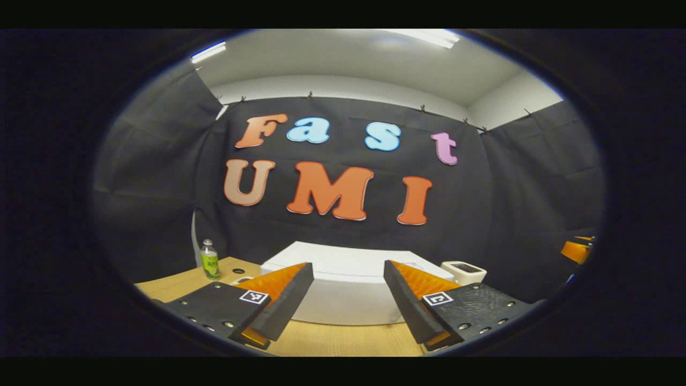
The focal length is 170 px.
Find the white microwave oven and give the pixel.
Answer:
(349, 289)

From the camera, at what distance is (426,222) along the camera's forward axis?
2.150 ft

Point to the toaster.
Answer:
(464,271)

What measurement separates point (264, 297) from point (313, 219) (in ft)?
2.08

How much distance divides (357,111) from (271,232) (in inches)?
29.57

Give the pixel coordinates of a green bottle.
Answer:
[209,260]

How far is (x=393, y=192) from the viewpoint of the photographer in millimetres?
682

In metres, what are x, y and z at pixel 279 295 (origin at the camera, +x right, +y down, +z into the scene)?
(-0.039, 0.069, 0.084)

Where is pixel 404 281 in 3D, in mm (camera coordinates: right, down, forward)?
(44, 67, 102)

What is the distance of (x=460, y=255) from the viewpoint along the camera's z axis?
598mm

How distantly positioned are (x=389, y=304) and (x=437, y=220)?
19.66 inches

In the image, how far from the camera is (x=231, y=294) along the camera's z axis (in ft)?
0.22

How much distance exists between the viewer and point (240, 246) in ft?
2.33

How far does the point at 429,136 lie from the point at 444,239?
53.2 centimetres

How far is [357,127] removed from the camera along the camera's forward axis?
2.317ft

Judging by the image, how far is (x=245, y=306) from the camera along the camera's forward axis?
57 mm

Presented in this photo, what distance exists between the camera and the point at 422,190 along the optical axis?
665 millimetres
